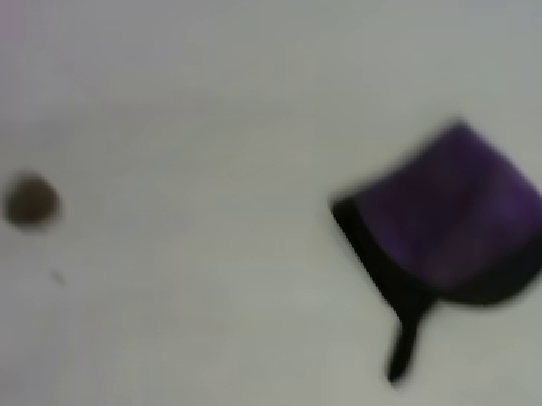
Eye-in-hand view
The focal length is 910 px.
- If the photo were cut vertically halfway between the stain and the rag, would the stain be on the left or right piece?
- Left.
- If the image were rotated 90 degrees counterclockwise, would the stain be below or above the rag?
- Below.
